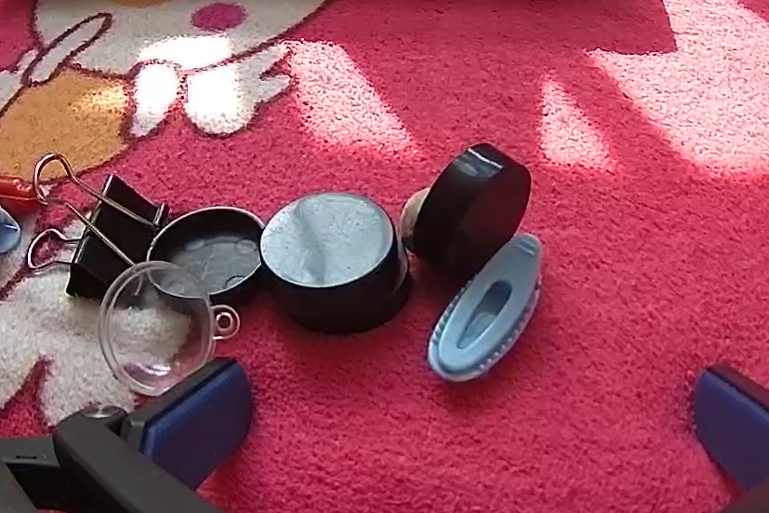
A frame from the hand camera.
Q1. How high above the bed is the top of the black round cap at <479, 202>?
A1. 1 inch

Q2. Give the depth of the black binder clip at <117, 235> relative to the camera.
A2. 7 inches

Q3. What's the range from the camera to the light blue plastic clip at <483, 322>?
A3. 6 inches

